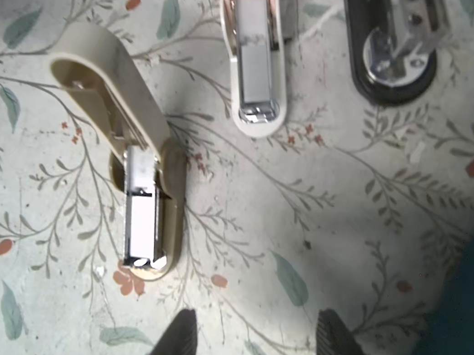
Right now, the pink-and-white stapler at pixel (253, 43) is 108 millimetres from the gripper tips.
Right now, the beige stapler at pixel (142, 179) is 80 millimetres from the gripper tips.
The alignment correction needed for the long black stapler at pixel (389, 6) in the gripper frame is 55 millimetres right and 82 millimetres up.
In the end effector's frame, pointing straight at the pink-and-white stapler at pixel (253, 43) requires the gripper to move up.
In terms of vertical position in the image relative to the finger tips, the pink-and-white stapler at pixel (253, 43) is further up.
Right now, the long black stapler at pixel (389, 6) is 121 millimetres from the gripper tips.
